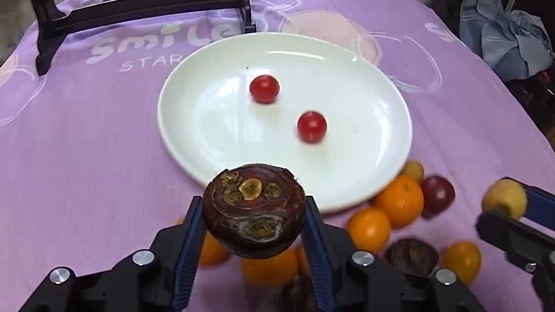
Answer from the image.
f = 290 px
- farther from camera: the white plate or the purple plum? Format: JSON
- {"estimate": "white plate"}
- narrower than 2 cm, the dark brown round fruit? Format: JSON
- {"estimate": false}
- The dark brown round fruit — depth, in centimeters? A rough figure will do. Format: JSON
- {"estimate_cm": 10}
